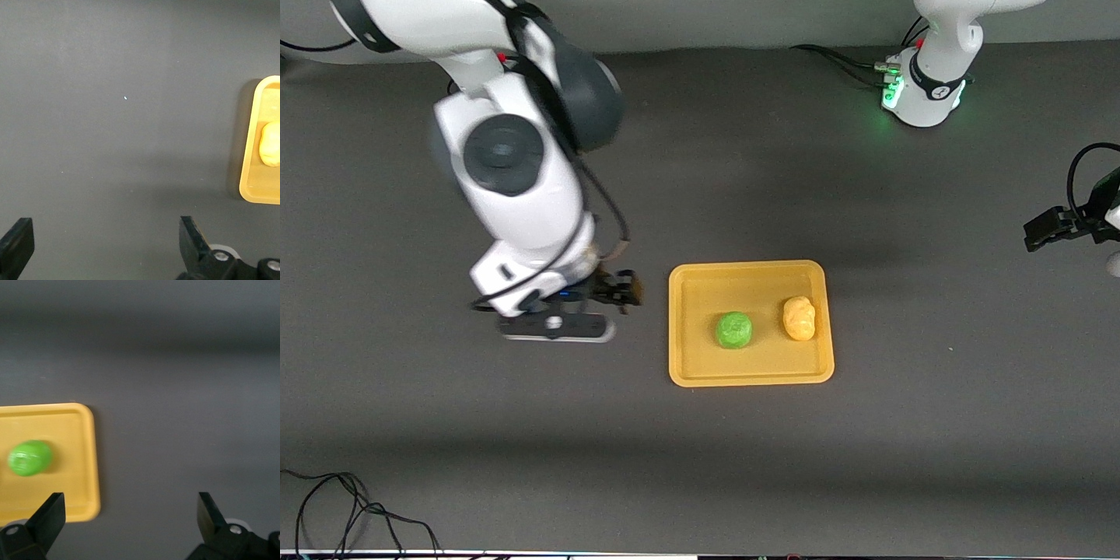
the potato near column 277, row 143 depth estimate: 50cm
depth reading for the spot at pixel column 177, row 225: 58cm
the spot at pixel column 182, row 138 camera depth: 54cm
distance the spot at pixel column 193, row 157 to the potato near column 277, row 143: 16cm
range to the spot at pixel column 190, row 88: 52cm
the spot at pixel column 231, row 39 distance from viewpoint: 51cm
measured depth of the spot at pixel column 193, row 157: 55cm
